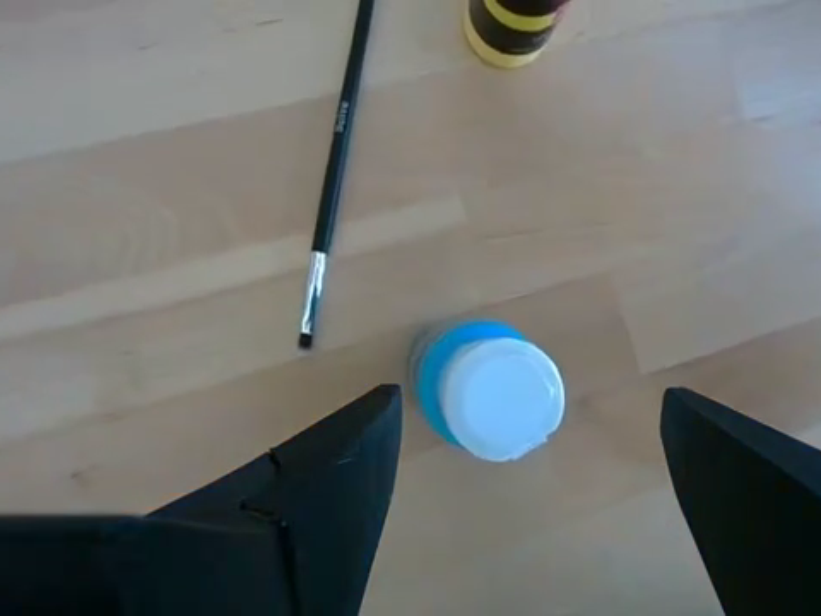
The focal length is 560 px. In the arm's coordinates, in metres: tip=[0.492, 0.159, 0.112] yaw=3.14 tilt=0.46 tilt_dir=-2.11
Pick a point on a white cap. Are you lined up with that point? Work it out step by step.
White cap: pixel (502, 387)
Where the gripper would land: (513, 403)
Error right in the picture ~ -0.002 m
Error up in the picture ~ 0.004 m
Picture right, in the arm's axes = (cos(yaw), sin(yaw)) = (cos(3.14), sin(3.14)) = (-1.000, 0.002)
Picture up, in the arm's axes = (-sin(yaw), cos(yaw)) = (-0.002, -1.000)
Move = error right * picture right + error up * picture up = -0.002 * (-1.000, 0.002) + 0.004 * (-0.002, -1.000) = (0.002, -0.004) m
New position = tip + move = (0.492, 0.159) + (0.002, -0.004) = (0.494, 0.155) m
Length of the move = sqrt(0.002**2 + (-0.004)**2) = 0.004 m
Lined up (within 0.02 m)? 0.004 < 0.02, so yes
